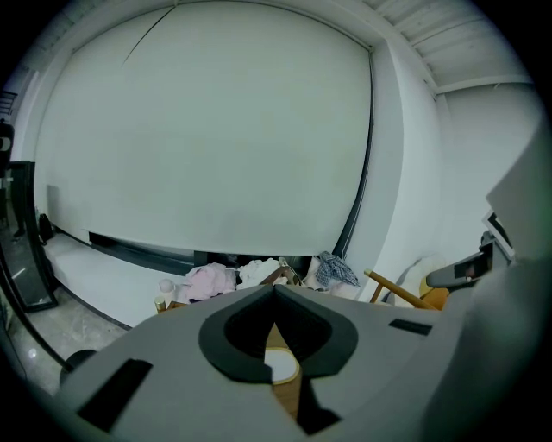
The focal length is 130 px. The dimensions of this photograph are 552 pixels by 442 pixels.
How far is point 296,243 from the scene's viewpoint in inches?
30.03

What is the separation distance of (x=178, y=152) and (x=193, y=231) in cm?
37.5

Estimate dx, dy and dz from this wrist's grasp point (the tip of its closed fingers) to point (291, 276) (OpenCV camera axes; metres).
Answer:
(0.090, 0.225, 0.518)

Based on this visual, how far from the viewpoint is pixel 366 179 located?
723 millimetres

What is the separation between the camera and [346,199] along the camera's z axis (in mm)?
771

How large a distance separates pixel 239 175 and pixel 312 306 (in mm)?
585

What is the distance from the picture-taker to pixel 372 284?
0.632 meters

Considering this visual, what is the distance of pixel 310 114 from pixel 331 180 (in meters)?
0.386

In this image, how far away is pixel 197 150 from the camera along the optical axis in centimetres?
48.2

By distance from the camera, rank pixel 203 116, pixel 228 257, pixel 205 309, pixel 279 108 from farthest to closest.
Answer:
pixel 228 257 → pixel 279 108 → pixel 203 116 → pixel 205 309

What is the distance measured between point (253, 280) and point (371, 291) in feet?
2.444

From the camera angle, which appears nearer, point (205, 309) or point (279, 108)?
point (205, 309)

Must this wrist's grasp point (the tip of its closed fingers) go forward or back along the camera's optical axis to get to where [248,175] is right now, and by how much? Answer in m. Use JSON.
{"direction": "forward", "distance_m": 0.465}

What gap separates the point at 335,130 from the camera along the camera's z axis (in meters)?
0.616

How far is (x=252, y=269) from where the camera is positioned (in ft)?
2.114

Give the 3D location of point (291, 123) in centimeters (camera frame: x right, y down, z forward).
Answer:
(9.6, -48.8, 55.2)

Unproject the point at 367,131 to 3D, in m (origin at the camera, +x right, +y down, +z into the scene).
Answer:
(0.654, -0.622, 0.667)

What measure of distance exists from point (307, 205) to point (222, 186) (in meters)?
0.450

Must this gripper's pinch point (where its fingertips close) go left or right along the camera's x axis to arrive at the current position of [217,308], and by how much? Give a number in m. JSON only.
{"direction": "left", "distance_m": 0.041}

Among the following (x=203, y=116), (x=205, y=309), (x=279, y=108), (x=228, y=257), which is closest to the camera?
(x=205, y=309)

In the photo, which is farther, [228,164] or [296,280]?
[296,280]

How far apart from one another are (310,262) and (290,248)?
0.714 feet

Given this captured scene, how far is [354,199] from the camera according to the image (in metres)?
0.790

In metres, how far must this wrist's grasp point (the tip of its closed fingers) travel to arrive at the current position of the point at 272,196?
0.556

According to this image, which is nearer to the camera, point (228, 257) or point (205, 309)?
point (205, 309)

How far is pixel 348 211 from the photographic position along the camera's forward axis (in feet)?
2.652

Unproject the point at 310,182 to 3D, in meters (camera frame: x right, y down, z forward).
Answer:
(0.207, -0.213, 0.669)
